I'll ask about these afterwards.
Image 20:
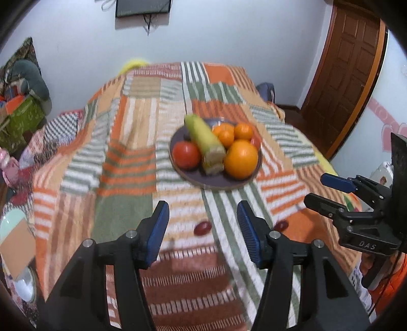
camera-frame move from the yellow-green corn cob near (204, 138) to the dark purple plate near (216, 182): 2 centimetres to the right, 7 centimetres down and 2 centimetres forward
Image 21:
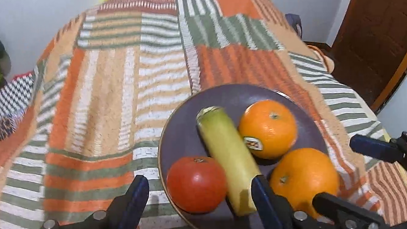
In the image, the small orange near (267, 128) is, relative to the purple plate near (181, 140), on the right.
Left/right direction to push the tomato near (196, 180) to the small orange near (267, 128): right.
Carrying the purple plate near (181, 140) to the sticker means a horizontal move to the right in the frame.
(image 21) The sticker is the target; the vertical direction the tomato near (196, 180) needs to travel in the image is up.
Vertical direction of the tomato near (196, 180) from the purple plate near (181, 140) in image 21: down
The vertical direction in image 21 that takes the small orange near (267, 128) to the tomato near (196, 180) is down.
